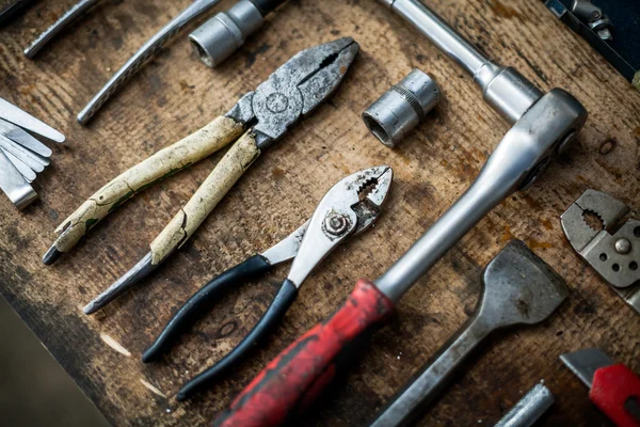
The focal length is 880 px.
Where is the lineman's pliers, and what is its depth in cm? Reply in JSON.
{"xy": [208, 140], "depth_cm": 47.3}
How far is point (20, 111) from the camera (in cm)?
48.9
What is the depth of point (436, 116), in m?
0.48
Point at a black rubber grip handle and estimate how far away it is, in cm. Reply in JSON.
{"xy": [204, 303], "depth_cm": 43.9}
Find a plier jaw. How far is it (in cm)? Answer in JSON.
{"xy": [294, 90], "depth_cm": 47.9}
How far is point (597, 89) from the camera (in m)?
0.48
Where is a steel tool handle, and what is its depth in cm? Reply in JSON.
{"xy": [143, 180], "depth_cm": 46.6}
